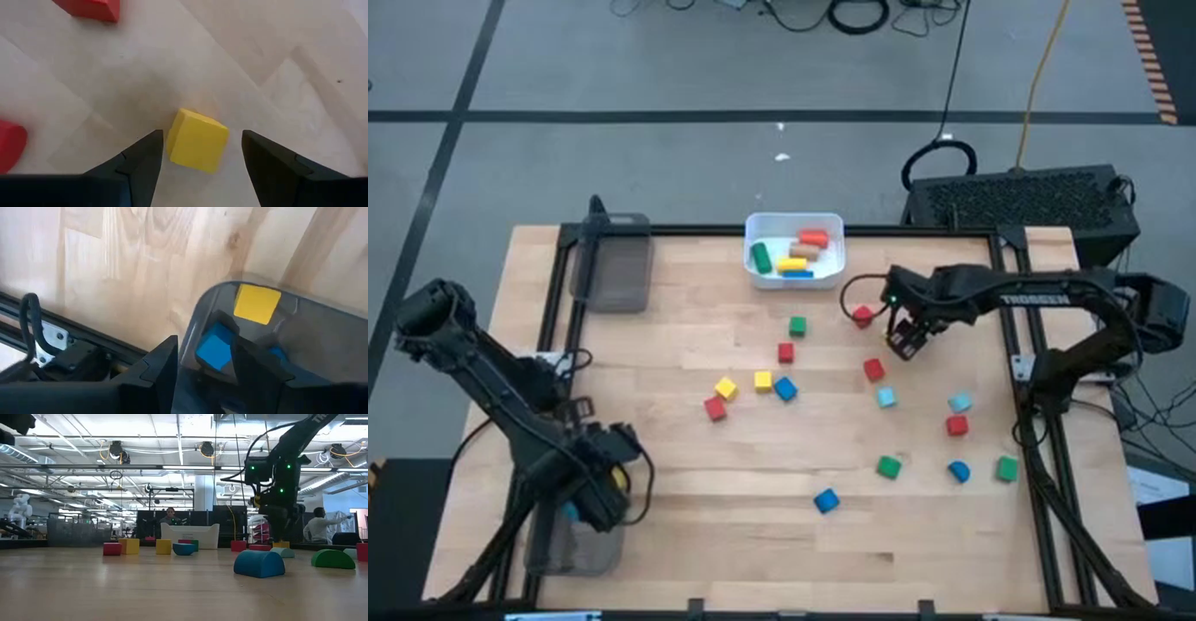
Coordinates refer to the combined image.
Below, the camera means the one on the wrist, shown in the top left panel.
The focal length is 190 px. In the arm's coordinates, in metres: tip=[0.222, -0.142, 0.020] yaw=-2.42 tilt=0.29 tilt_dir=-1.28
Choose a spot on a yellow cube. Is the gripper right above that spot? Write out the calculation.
Yellow cube: pixel (196, 141)
Spot straight below the gripper: (202, 135)
Error right in the image ≈ -0.003 m
Error up in the image ≈ -0.003 m
Image right, in the arm's axes = (cos(yaw), sin(yaw)) = (cos(-2.42), sin(-2.42)) = (-0.751, -0.661)
Image up, in the arm's axes = (-sin(yaw), cos(yaw)) = (0.661, -0.751)
Move = error right × image right + error up × image up = -0.003 × (-0.751, -0.661) + (-0.003) × (0.661, -0.751) = (0.000, 0.004) m
New position = tip + move = (0.222, -0.142) + (0.000, 0.004) = (0.222, -0.138) m
Distance to move = √(0.000² + 0.004²) = 0.004 m
Lined up (within 0.02 m)? 0.004 < 0.02, so yes
